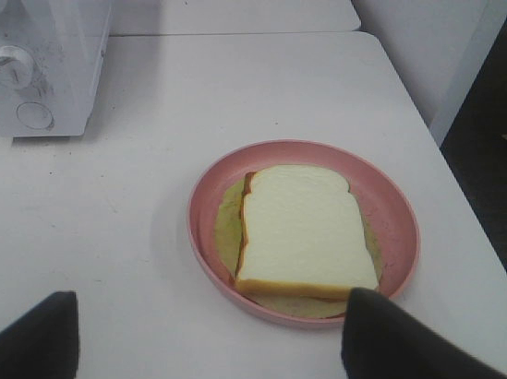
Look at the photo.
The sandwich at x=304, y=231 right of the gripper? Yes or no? yes
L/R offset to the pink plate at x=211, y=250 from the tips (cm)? right by 0.6 cm
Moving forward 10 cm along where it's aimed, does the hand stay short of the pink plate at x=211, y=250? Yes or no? yes
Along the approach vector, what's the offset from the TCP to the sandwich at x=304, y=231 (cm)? 24.7 cm
